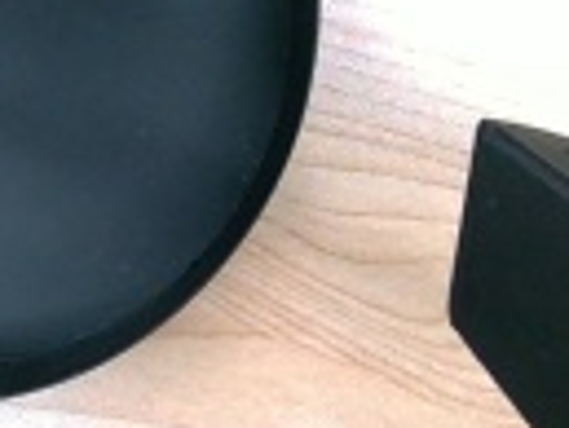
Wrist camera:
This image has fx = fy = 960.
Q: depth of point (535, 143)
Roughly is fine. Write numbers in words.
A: ten centimetres
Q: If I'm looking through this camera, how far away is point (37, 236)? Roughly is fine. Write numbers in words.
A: twenty centimetres
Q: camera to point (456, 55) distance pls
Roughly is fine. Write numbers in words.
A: twenty-two centimetres
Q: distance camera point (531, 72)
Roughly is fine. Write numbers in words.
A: twenty-two centimetres
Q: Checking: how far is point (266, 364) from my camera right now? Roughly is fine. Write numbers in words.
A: twenty-one centimetres
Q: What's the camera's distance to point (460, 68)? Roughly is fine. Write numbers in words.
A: twenty-two centimetres
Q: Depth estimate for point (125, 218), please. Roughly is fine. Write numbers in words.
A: twenty-one centimetres
